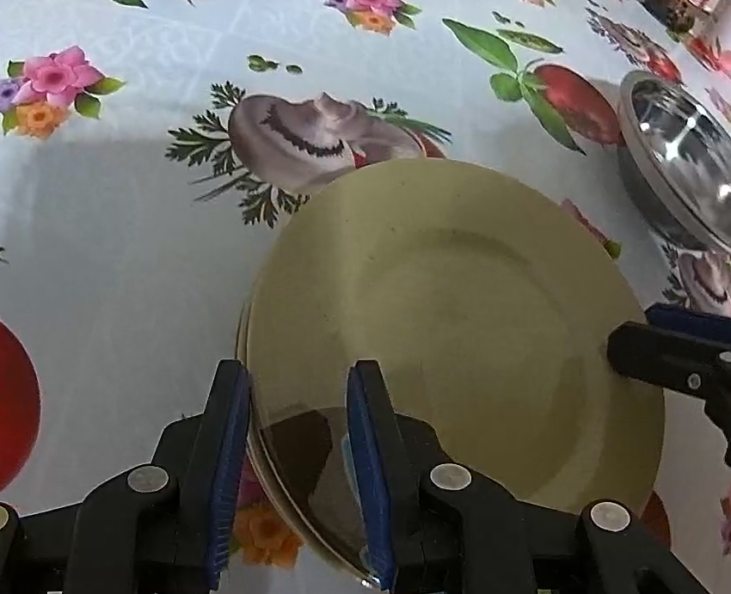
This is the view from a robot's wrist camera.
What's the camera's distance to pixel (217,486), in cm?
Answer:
7.9 centimetres
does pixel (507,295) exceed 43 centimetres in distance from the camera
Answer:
no
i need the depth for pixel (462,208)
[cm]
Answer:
17.9 centimetres
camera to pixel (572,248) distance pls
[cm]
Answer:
18.8 centimetres
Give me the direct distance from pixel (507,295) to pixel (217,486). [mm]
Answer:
126 millimetres
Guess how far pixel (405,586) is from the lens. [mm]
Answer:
71 millimetres
